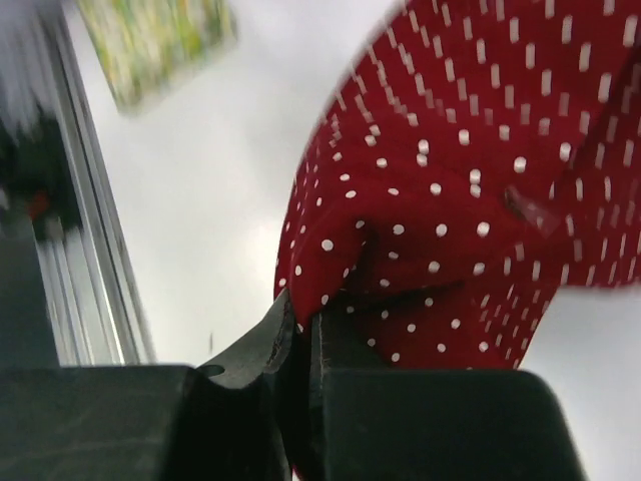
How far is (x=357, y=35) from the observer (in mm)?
410

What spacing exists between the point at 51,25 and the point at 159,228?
38.2cm

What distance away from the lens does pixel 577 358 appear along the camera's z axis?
1.003 ft

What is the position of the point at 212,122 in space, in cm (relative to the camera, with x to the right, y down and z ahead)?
(-12.5, -13.7, 45.0)

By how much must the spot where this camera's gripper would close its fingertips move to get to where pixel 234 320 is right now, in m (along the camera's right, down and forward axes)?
(-0.084, 0.059, 0.254)

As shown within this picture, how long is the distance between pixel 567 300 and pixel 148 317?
0.41 metres

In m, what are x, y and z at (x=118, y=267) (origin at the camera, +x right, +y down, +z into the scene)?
(-0.239, 0.028, 0.462)

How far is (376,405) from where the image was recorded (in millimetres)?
32

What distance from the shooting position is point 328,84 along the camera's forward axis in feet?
1.35

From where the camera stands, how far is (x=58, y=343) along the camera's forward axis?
47.2cm

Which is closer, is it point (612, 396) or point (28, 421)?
point (28, 421)

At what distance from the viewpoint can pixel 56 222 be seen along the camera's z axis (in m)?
0.50

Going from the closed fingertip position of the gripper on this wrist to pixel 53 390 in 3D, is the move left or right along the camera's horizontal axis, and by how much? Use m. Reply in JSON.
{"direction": "left", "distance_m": 0.017}

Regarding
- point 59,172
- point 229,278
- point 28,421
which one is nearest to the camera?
point 28,421

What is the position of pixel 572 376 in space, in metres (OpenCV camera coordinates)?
(0.194, 0.103, 0.305)

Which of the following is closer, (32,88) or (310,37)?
(310,37)

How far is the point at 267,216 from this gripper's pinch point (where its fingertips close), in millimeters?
269

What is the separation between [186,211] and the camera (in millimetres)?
442

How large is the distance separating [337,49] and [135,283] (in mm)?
340

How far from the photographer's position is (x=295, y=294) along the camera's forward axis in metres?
0.12

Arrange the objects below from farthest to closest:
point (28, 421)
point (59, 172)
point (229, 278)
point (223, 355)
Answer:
point (59, 172)
point (229, 278)
point (223, 355)
point (28, 421)

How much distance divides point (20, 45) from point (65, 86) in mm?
133

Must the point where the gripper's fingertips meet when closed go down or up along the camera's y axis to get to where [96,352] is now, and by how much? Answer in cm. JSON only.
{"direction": "down", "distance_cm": 10.6}

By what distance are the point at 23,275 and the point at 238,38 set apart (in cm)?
40.4

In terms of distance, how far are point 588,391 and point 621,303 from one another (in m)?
0.07

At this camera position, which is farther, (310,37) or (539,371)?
(310,37)

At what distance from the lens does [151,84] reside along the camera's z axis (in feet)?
1.61
